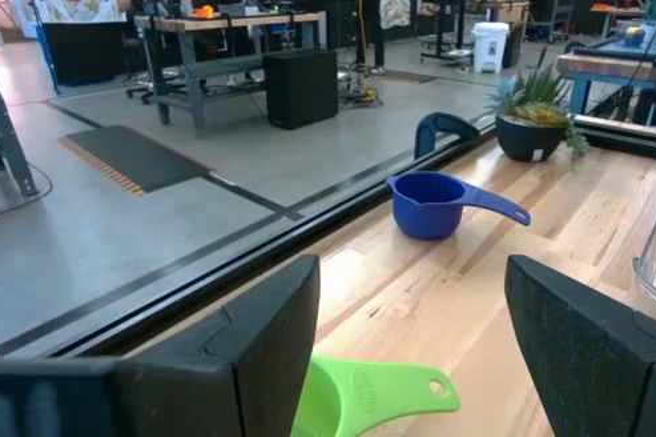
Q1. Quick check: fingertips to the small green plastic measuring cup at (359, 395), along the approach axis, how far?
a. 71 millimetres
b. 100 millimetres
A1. a.

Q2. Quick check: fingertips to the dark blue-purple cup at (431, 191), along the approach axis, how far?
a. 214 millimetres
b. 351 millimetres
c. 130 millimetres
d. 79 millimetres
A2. b.

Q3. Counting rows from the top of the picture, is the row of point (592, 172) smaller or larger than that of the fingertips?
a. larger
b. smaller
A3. b.

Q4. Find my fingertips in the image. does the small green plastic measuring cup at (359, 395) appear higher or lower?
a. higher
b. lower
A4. b.

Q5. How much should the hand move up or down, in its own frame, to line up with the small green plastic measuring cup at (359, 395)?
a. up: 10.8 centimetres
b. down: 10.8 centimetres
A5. b.

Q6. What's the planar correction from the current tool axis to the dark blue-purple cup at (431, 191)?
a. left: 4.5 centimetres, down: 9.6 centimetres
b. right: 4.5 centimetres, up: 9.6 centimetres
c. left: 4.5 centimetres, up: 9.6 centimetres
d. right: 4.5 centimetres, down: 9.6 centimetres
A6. d.

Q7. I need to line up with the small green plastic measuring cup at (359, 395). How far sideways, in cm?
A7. left: 2.0 centimetres

